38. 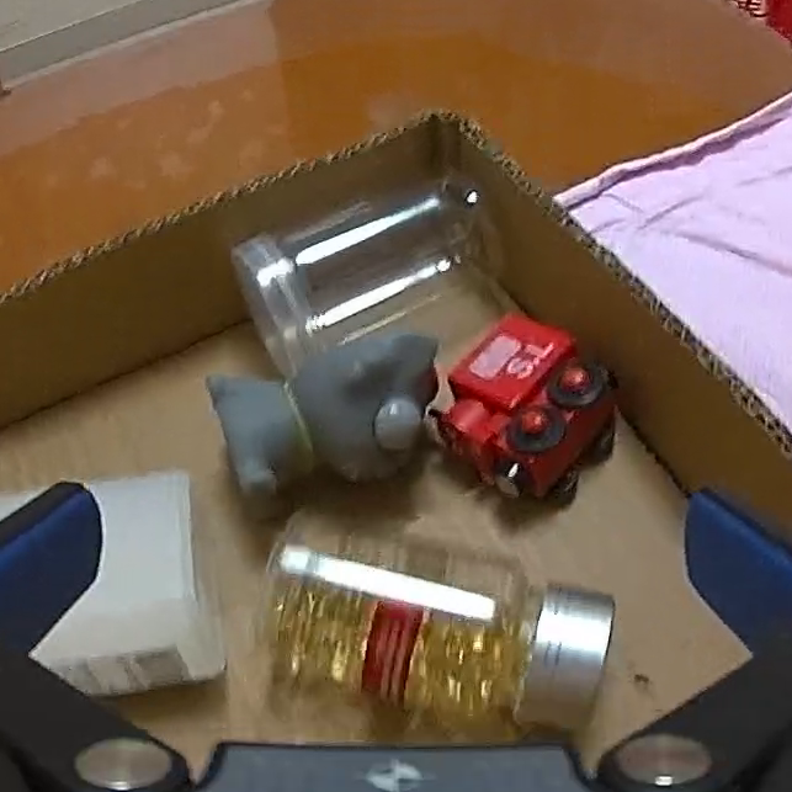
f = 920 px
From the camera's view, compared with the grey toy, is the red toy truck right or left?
Right.
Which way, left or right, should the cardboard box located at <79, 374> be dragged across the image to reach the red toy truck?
Right.
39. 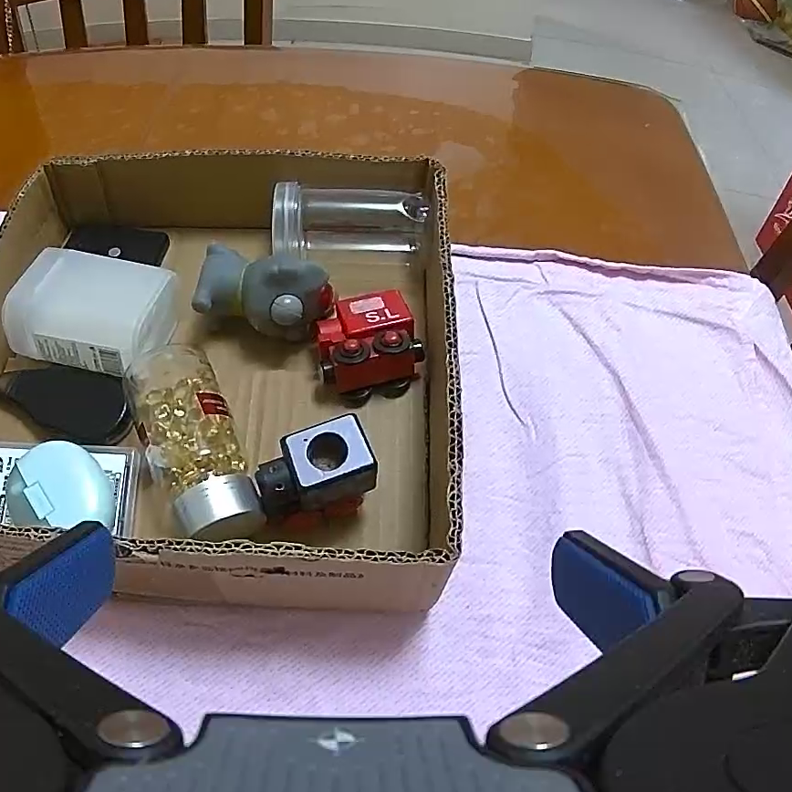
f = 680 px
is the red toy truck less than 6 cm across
Yes.
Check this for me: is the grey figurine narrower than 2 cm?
No.
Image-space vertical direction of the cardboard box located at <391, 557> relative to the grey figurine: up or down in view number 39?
Down.
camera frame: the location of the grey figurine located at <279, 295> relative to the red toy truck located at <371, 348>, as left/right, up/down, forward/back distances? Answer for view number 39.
Left: 4.6 cm, up: 2.7 cm, forward: 0.6 cm.
